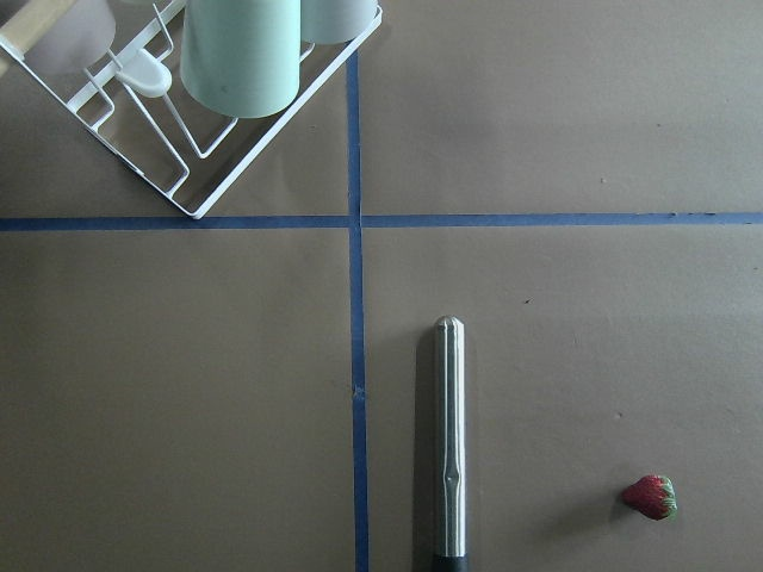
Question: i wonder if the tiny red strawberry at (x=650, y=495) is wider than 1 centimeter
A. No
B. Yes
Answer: B

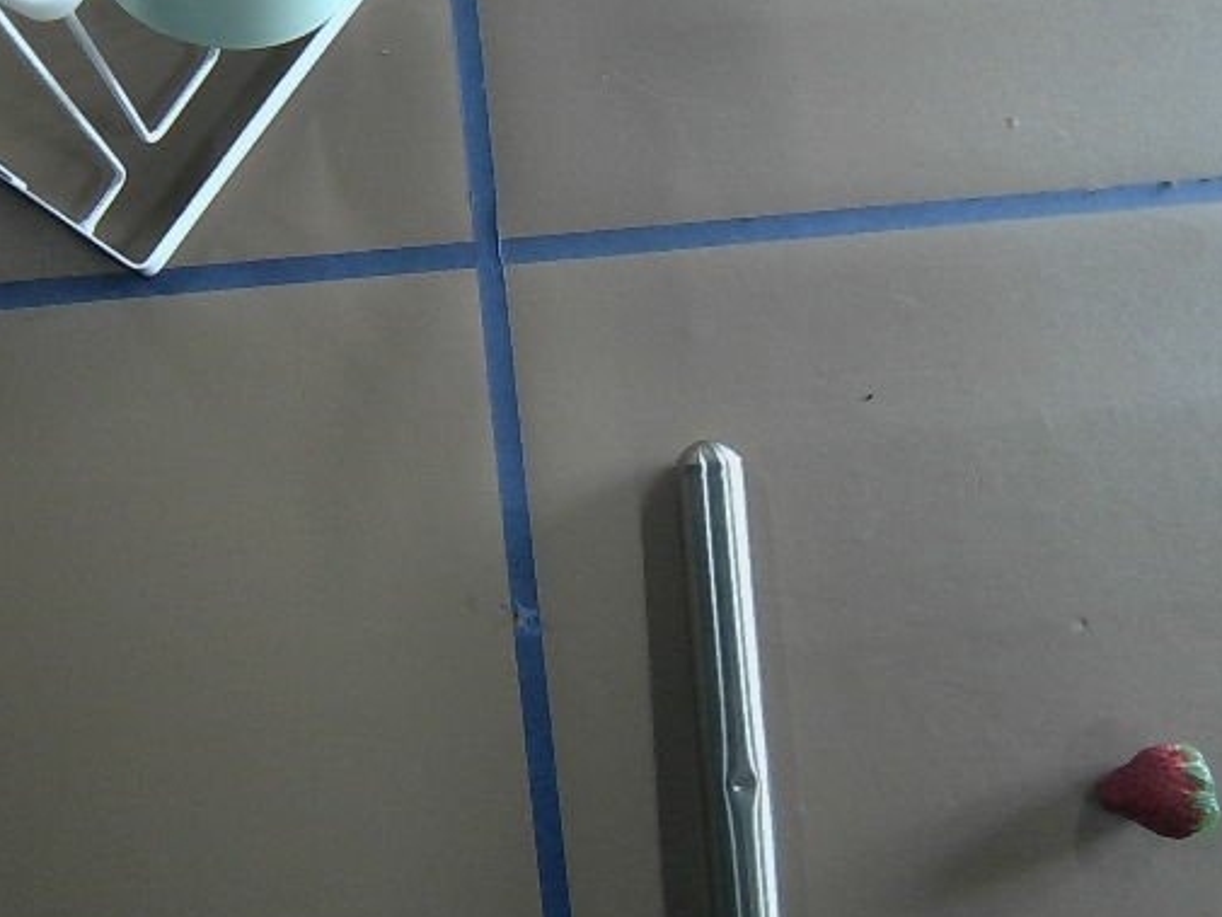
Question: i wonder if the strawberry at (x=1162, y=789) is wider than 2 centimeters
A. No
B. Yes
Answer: B

